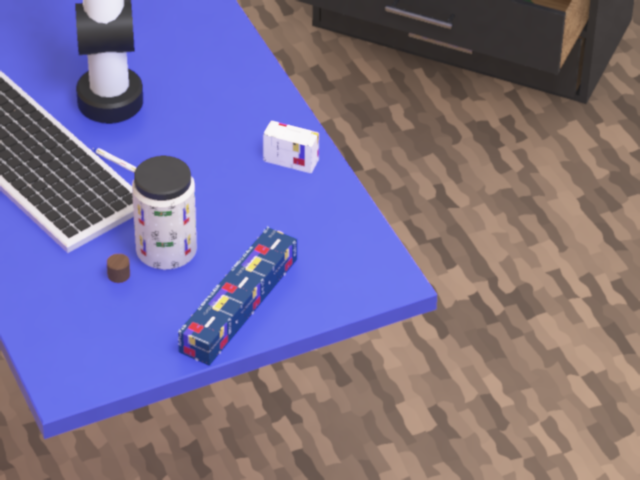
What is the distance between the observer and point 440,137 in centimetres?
439.5

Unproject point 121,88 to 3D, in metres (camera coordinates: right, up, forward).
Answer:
(-0.266, 0.203, 3.078)

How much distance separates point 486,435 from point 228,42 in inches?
38.46

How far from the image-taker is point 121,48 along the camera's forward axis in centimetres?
301.4

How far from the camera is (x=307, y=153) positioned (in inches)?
118.22

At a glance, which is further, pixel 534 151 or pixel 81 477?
pixel 534 151

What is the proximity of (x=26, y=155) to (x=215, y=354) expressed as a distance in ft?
1.416

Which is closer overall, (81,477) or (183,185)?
(183,185)

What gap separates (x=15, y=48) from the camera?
320.3 cm

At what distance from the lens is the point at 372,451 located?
383.8 cm

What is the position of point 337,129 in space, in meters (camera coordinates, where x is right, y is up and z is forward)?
(0.034, 0.212, 4.409)

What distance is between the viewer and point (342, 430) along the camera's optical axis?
3.870 m

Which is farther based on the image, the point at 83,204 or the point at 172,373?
the point at 83,204

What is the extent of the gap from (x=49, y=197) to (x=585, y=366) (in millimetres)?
1324

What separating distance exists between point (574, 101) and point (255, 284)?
1774 mm

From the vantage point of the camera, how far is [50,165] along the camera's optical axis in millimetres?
3008

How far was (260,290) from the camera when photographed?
2837 millimetres
